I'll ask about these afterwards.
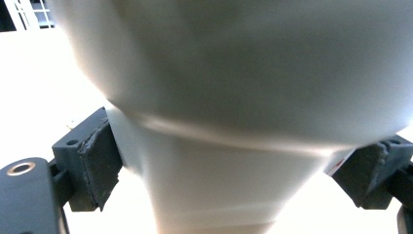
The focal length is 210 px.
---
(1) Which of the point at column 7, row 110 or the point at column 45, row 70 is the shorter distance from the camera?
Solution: The point at column 7, row 110
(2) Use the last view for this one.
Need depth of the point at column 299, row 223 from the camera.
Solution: ~125 mm
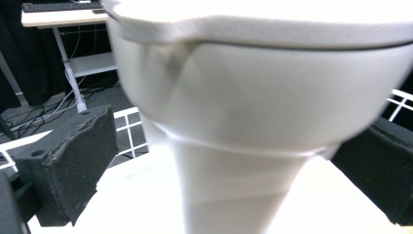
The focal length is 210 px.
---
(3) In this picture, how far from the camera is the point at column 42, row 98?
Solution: ~1638 mm
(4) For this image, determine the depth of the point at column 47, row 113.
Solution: ~1606 mm
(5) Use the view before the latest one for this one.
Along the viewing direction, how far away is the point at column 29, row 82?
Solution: ~229 mm
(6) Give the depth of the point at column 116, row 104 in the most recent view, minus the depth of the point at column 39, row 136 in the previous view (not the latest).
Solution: 1699 mm
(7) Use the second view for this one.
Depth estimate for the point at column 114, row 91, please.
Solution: ~2003 mm
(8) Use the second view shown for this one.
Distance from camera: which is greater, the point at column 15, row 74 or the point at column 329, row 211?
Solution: The point at column 15, row 74
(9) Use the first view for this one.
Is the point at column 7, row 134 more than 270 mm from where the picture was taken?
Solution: No
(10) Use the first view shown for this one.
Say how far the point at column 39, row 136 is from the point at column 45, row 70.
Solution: ~125 mm
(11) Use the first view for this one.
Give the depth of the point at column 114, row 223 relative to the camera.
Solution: ~107 mm
